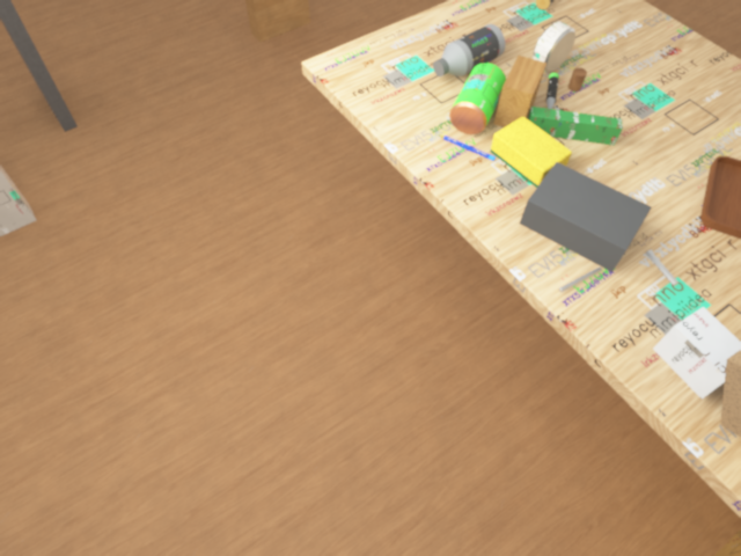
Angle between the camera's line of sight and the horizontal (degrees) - 57°
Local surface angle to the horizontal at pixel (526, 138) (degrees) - 0°
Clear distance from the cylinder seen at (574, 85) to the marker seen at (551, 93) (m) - 0.02 meters
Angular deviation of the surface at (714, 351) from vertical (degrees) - 90°
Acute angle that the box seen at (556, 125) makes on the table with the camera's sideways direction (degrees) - 11°
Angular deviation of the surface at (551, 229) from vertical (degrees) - 0°
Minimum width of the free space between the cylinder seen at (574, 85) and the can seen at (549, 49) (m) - 0.04 meters
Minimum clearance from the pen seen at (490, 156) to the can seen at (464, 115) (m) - 0.02 meters
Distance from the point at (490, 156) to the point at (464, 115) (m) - 0.08 meters
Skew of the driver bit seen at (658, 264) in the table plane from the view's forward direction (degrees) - 26°
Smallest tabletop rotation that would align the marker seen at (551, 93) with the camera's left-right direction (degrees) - 76°
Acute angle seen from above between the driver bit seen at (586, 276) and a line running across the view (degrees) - 30°
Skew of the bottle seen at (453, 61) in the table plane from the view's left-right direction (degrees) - 38°
